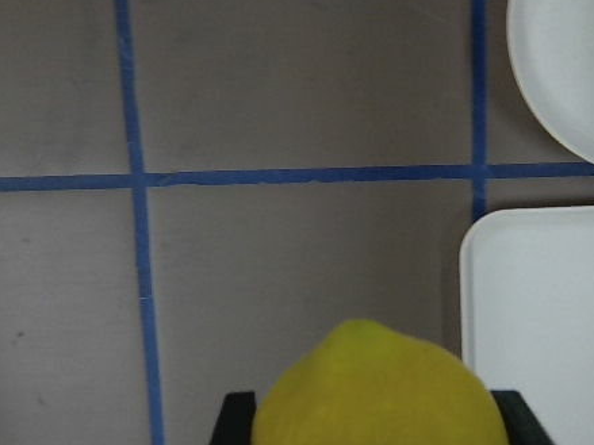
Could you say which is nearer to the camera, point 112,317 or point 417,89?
point 417,89

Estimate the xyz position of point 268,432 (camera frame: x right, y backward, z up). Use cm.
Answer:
(-0.6, -13.3, -4.3)

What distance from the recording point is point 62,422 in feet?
1.576

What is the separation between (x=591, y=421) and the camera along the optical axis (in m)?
0.464

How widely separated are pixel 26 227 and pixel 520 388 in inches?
14.71

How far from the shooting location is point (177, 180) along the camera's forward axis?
442 mm

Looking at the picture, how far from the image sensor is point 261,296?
45.7 cm

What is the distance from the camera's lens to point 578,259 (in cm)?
44.1

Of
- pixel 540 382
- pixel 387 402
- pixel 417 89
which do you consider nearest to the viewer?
pixel 387 402

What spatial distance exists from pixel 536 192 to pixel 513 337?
0.349 feet

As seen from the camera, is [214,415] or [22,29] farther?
[214,415]

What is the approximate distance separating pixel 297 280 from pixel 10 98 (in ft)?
0.767

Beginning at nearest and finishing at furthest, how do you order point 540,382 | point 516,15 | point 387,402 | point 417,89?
point 387,402
point 516,15
point 417,89
point 540,382

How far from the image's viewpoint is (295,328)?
0.460 metres

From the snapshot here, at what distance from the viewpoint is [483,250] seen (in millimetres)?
442

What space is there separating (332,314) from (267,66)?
181 mm

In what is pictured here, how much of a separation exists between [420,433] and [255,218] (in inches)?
13.05

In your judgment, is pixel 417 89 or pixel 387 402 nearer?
pixel 387 402

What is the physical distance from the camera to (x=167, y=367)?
1.540ft

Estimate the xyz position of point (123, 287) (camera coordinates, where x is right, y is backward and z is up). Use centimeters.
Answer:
(-12.4, -45.9, -4.6)

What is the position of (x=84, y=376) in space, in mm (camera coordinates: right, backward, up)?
(-155, -473, -113)

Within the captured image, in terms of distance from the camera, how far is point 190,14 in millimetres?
419

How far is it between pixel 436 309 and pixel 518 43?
0.192 meters
